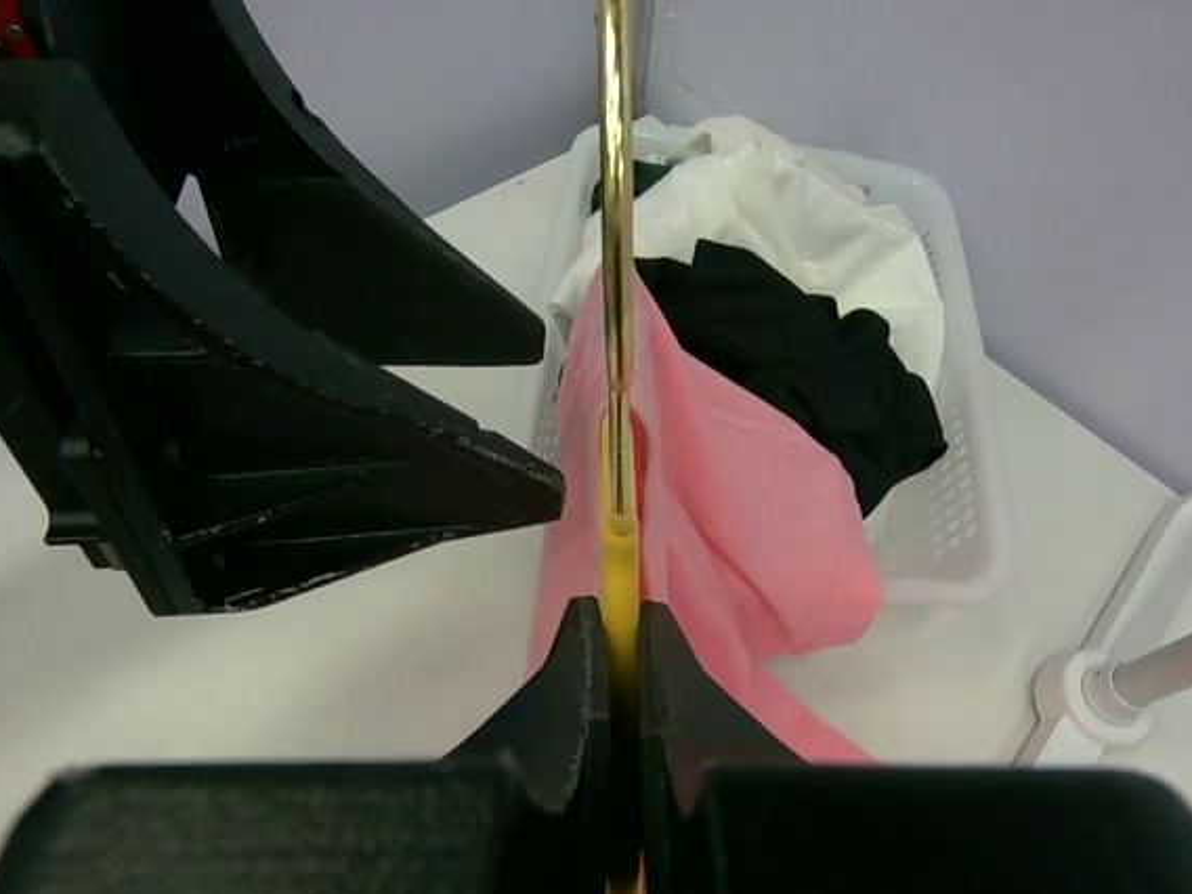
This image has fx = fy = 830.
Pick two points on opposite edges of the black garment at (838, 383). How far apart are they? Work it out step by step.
Physical span ≈ 18.6 cm
Edges: (694, 252), (929, 465)
Span in pixels = √((929 - 694)² + (465 - 252)²) = 317 px
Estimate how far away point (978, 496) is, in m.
0.441
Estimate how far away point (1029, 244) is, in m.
0.567
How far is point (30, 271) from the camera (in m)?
0.106
